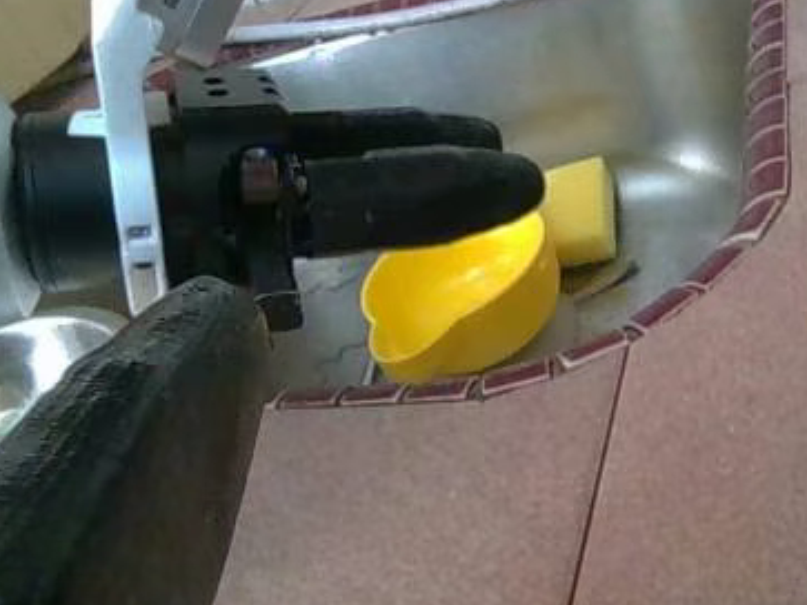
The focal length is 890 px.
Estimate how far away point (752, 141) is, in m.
0.285
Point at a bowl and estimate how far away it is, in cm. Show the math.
Position in the image: (463, 328)
Opposite edges: (371, 328), (559, 276)
Apparent span = √((559 - 371)² + (328 - 276)²) = 195 px
Real span ≈ 10.1 cm
Depth = focal length × real span / apparent span = 890 × 10.1 / 195 = 46.1 cm
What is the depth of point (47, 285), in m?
0.231
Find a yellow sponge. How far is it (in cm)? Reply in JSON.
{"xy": [576, 205], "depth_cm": 53.3}
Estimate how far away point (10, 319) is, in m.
0.230
